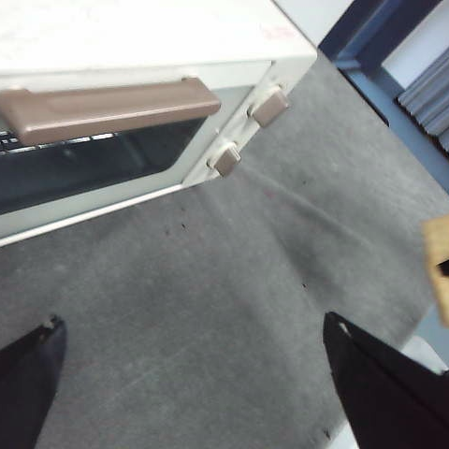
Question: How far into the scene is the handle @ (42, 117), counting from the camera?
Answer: 0.192 meters.

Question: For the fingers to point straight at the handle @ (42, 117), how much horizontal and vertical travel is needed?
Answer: Left 0.070 meters, then up 0.049 meters.

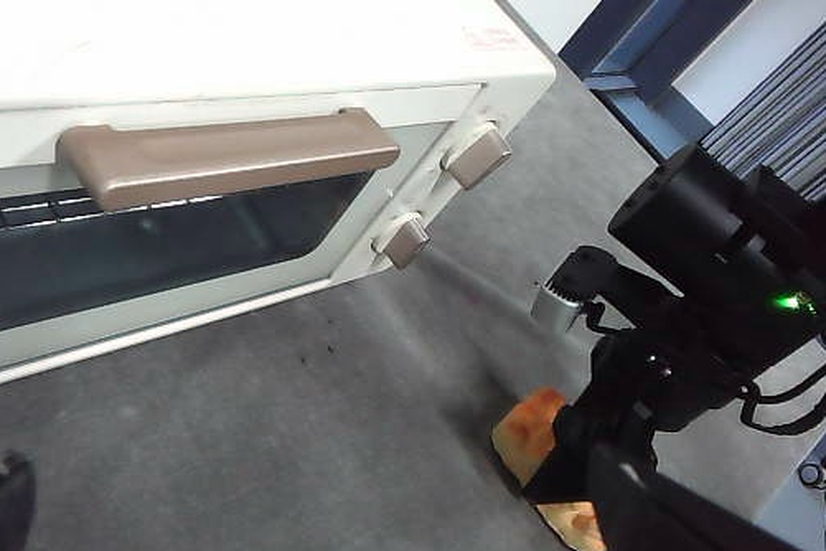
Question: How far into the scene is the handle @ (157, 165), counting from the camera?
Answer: 0.229 meters.

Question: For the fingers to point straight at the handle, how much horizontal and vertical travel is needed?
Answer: Left 0.049 meters, then up 0.027 meters.

